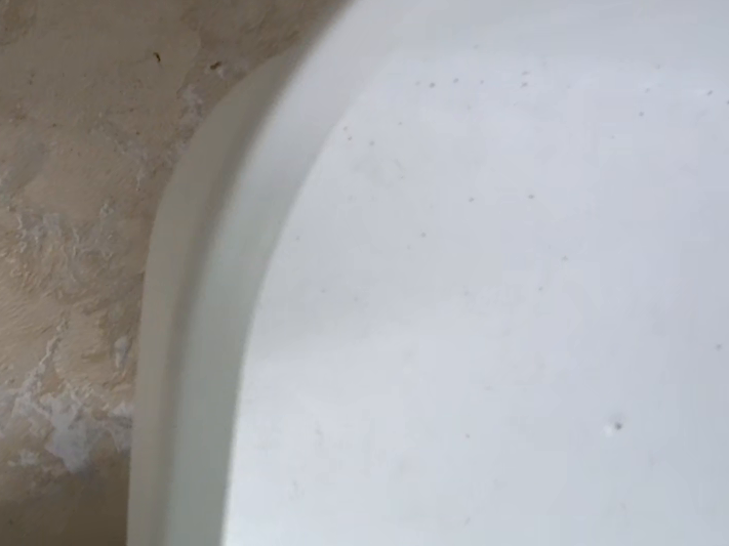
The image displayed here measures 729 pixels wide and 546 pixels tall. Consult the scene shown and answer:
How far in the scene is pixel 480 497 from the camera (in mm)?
164

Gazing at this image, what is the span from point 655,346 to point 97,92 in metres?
0.153

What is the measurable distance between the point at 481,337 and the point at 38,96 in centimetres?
13.5

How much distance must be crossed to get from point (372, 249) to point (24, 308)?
0.373 ft

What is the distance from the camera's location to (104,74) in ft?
0.615

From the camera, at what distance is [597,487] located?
0.585ft

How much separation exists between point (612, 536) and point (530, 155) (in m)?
0.090

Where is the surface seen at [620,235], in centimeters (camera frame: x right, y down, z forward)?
(5.1, -0.8, 16.5)

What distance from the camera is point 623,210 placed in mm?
164

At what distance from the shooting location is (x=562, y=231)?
0.159m

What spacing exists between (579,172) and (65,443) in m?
0.153

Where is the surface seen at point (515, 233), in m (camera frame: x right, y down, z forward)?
(0.028, -0.008, 0.154)

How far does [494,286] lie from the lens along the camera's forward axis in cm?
15.4

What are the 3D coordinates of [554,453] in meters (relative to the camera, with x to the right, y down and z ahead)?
(0.039, 0.038, 0.171)

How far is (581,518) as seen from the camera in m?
0.179

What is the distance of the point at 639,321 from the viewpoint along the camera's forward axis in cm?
17.2

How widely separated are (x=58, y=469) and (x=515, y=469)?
12.7cm

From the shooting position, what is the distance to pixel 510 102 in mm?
146
